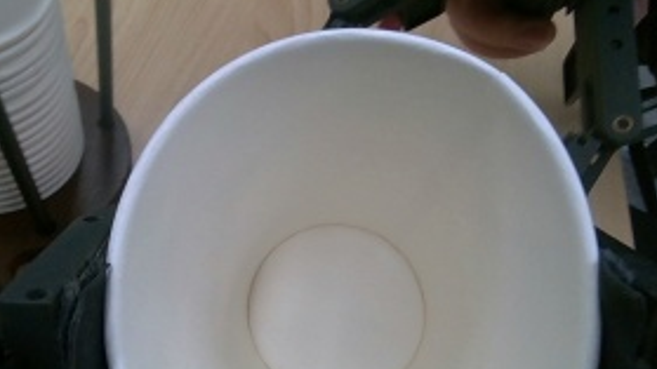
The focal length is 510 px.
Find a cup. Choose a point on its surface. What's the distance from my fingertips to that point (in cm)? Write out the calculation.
Where the fingertips would meet: pixel (316, 237), depth ≈ 11.2 cm
Cup: pixel (349, 287), depth ≈ 11.9 cm
Forward = object depth − fingertip depth = 11.9 − 11.2 = 0.7 cm
Right of the fingertips ≈ 0.8 cm
Down from the fingertips ≈ 1.2 cm
Distance = √(forward² + right² + down²) = √(0.7² + 0.8² + 1.2²) = 1.6 cm
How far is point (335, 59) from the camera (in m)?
0.083
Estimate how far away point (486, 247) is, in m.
0.090
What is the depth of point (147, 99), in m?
0.284
